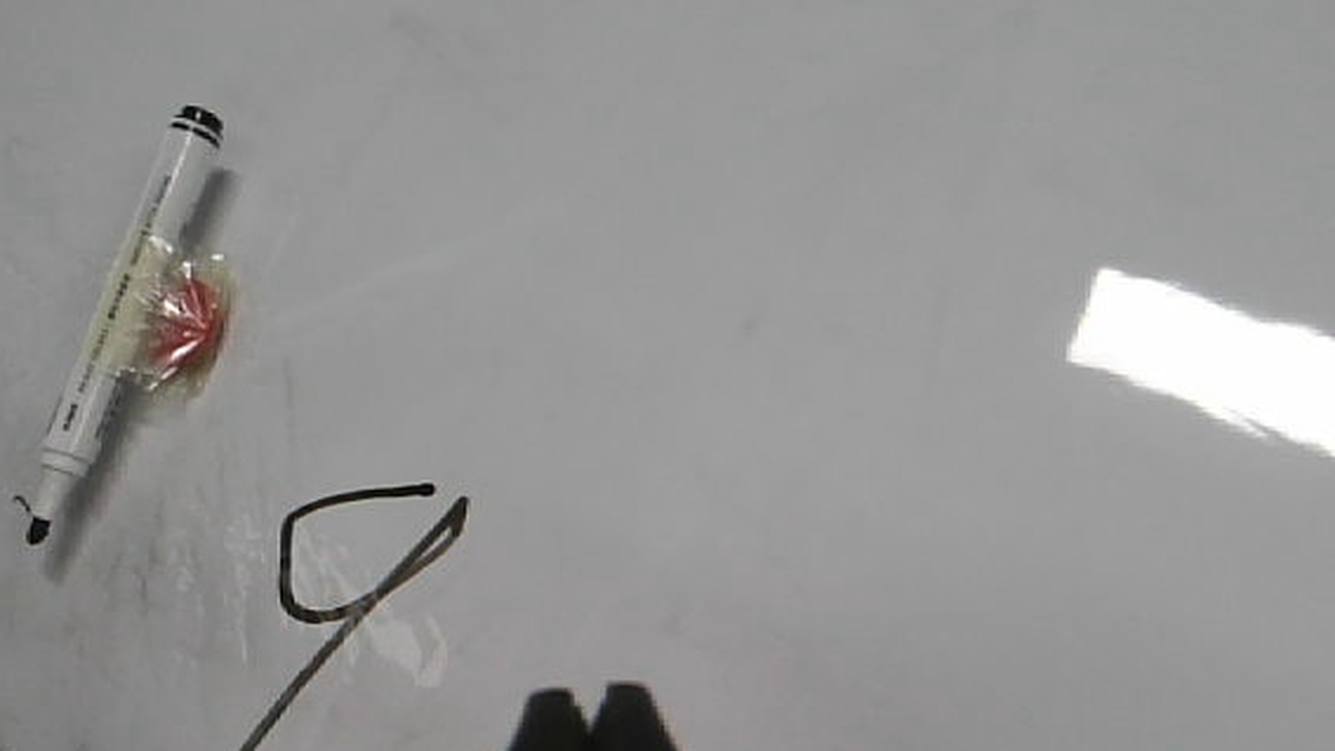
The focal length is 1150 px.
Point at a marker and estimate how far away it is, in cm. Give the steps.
Location: (175, 184)
Opposite edges: (33, 541), (204, 110)
Span in the image = sqrt((204 - 33)^2 + (541 - 110)^2) = 464 px
Real span ≈ 14.2 cm
Depth = focal length * real span / span in the image = 1150 * 14.2 / 464 = 35.2 cm
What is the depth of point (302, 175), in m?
0.37
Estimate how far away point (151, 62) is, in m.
0.42
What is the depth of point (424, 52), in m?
0.37
